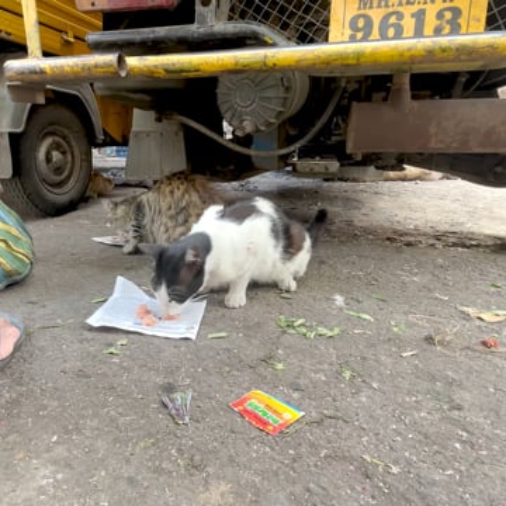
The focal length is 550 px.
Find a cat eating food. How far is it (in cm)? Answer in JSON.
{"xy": [234, 253], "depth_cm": 106.4}
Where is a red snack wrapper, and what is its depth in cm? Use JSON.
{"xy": [266, 412], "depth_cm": 71.7}
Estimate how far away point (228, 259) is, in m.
1.05
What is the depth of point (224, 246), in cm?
105.3
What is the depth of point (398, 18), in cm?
90.6
